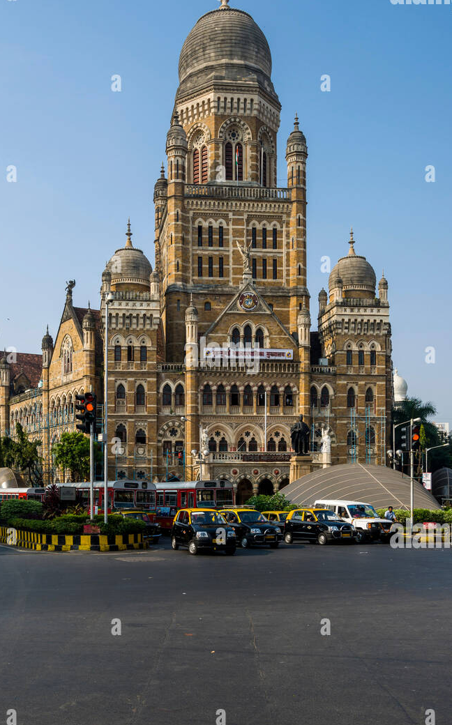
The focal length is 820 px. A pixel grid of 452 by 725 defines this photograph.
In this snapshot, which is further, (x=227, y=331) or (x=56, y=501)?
(x=227, y=331)

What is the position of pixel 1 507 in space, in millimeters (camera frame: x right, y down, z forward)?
(-11996, 7754, 43493)

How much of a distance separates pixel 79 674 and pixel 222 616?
4.88 meters

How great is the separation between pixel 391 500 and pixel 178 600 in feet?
107

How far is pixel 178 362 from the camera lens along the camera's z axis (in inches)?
2717

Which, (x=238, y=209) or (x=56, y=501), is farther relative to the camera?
(x=238, y=209)

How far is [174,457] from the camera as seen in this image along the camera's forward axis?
2562 inches

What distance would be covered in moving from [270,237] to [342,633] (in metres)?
60.6

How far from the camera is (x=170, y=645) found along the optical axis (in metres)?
11.8

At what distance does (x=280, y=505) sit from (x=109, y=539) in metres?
18.9

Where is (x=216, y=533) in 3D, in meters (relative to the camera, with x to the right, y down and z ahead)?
(-0.33, 6.10, 29.06)

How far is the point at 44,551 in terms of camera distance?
104 feet

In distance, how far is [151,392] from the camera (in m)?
65.2

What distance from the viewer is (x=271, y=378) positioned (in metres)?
66.3

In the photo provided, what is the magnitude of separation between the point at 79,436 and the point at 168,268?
16.7 m

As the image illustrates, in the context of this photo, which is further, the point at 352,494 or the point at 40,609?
the point at 352,494

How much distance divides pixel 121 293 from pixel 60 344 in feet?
35.9

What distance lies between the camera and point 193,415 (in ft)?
211

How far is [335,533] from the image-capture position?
34223mm

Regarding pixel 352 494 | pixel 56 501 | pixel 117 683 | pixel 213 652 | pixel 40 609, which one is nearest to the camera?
pixel 117 683

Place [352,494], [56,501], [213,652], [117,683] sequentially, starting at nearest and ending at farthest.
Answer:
[117,683]
[213,652]
[56,501]
[352,494]

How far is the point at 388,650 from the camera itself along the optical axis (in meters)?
11.5

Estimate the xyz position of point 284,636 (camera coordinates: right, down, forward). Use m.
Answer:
(0.90, 4.25, 12.63)
